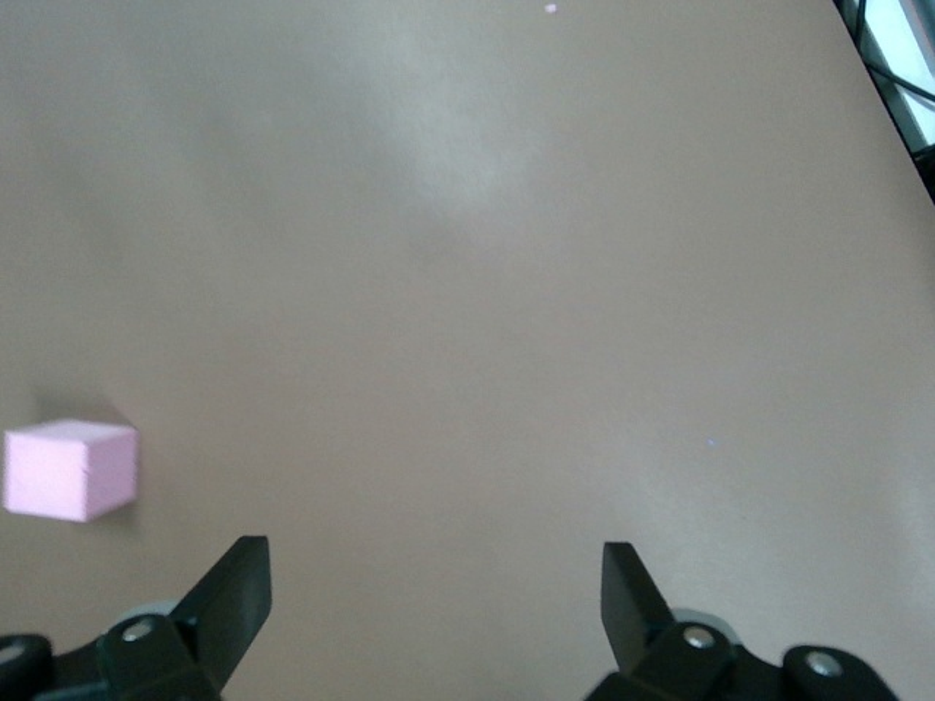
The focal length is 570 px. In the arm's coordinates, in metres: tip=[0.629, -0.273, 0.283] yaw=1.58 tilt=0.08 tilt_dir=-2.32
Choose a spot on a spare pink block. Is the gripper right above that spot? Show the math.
Spare pink block: at (70, 469)
Spot straight below the gripper: (482, 423)
Offset right in the picture ≈ -0.306 m
Offset up in the picture ≈ -0.023 m
Picture right, in the arm's axes = (cos(yaw), sin(yaw)) = (cos(1.58), sin(1.58)) = (-0.009, 1.000)
Picture up, in the arm's axes = (-sin(yaw), cos(yaw)) = (-1.000, -0.009)
Move = offset right × picture right + offset up × picture up = -0.306 × (-0.009, 1.000) + (-0.023) × (-1.000, -0.009) = (0.026, -0.306) m
Goal = tip + move = (0.629, -0.273) + (0.026, -0.306) = (0.655, -0.579) m
Distance to move = √(0.026² + (-0.306)²) = 0.307 m
Lined up (within 0.02 m)? 0.307 ≥ 0.02, so no
